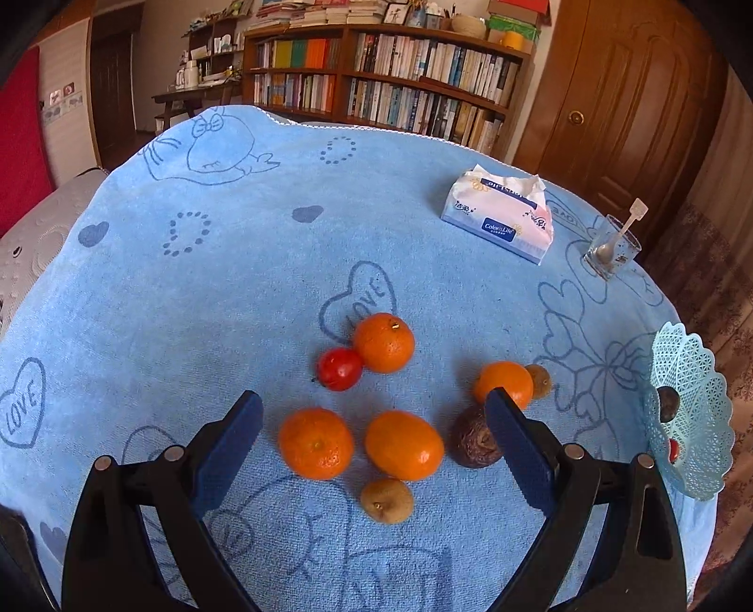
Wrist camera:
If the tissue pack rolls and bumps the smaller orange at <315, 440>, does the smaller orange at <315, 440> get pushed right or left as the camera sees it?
left
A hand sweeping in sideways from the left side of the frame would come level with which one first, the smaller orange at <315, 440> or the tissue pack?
the smaller orange
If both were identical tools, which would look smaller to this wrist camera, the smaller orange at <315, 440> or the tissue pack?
the tissue pack
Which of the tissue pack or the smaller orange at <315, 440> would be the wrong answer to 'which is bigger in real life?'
the smaller orange
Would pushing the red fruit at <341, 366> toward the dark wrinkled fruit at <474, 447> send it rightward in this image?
yes
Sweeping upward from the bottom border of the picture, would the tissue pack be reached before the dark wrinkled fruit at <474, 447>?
no
